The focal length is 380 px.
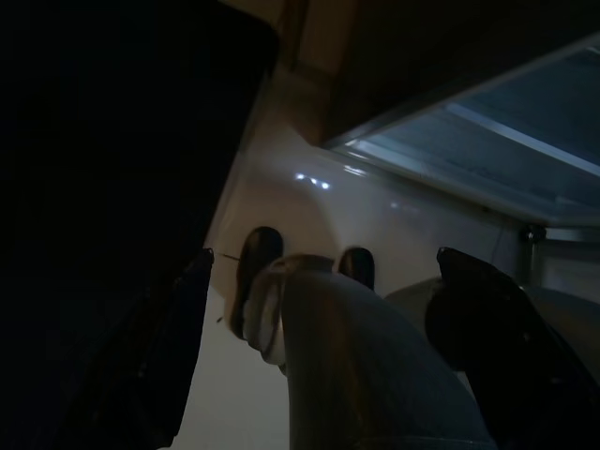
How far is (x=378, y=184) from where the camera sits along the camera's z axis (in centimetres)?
70.4

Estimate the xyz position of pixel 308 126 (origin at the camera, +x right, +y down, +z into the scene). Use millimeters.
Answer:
(9, -171, 669)

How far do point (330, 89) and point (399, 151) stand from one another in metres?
0.170

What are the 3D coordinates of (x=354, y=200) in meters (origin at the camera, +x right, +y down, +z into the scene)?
(0.093, -0.044, 0.695)

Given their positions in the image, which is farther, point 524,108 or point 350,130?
point 350,130

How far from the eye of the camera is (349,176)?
2.264ft

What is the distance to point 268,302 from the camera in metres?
0.369

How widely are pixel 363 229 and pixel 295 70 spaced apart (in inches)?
11.93

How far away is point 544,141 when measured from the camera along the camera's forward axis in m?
0.440

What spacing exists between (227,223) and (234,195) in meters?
0.049

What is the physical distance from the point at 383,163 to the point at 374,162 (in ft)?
0.058

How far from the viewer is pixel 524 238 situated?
2.523ft

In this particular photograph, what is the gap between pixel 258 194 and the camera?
0.653m

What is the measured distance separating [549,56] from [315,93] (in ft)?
1.540

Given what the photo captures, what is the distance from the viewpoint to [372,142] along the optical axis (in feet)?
2.002

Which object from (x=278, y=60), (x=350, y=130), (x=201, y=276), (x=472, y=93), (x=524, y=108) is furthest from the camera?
(x=278, y=60)

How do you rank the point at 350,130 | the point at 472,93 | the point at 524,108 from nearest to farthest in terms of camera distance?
the point at 472,93 → the point at 524,108 → the point at 350,130

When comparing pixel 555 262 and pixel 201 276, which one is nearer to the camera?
pixel 201 276

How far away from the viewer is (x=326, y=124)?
2.160 ft

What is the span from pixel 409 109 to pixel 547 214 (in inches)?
18.61

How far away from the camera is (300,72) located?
661mm

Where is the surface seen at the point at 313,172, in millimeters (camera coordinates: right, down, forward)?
(18, -92, 675)

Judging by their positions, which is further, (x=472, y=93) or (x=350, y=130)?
(x=350, y=130)
